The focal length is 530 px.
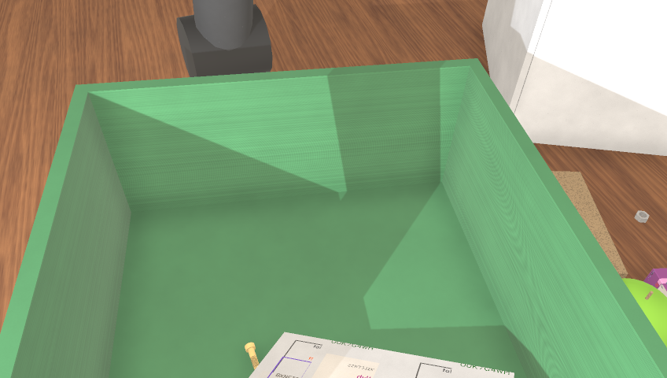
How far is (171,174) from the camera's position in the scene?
583mm

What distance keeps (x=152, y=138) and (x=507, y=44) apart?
0.49 m

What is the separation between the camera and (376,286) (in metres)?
0.55

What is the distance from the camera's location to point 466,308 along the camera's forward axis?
0.54m

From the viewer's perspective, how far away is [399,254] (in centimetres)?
58.2

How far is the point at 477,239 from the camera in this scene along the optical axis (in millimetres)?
569

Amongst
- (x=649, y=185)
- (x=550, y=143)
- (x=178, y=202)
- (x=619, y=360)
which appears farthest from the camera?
(x=550, y=143)

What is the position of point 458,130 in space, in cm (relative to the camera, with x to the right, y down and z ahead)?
(13.9, -6.5, 59.4)

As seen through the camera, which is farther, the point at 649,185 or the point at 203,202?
the point at 649,185

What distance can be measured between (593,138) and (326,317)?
445mm

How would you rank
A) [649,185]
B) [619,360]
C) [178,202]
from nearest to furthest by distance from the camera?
[619,360] → [178,202] → [649,185]

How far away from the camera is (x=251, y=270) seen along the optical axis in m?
0.56

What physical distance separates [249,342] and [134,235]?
190 mm

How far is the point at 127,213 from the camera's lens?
1.963 feet

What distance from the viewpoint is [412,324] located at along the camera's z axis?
0.52 m

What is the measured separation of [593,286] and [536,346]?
113mm

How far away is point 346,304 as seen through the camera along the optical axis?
536mm

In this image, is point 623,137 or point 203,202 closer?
point 203,202

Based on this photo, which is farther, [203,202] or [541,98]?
[541,98]

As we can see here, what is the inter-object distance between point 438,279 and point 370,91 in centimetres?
20.8

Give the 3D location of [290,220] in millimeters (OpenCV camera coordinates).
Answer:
(-49, 37, 612)

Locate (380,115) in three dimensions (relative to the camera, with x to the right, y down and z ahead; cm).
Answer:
(5.0, -7.9, 57.3)

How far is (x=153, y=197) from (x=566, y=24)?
1.669 ft
